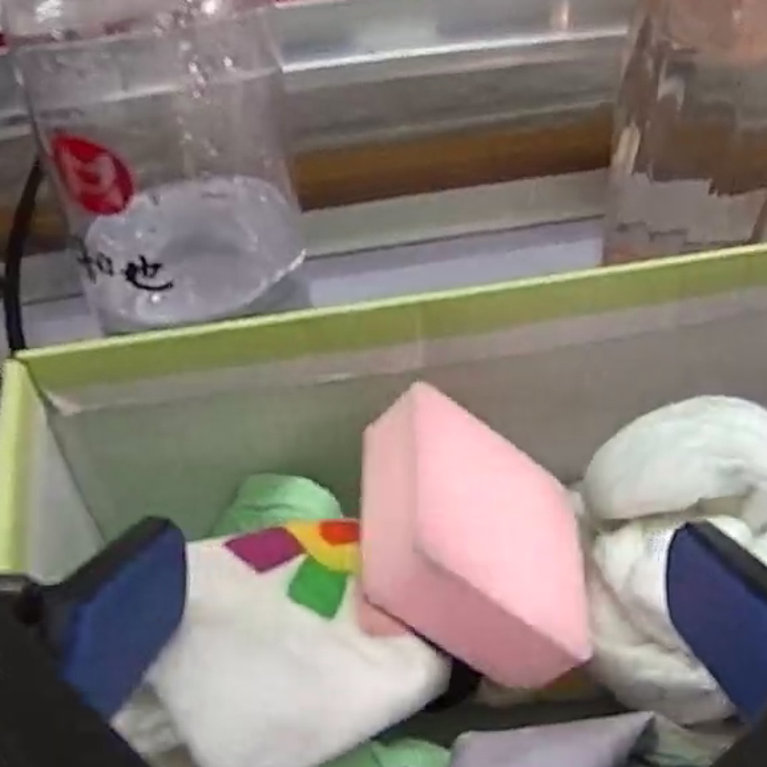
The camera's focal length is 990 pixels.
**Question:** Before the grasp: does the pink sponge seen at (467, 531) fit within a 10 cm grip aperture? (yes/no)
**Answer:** yes

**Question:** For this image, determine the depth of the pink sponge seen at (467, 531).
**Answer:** In this image, the depth of the pink sponge seen at (467, 531) is roughly 178 mm.

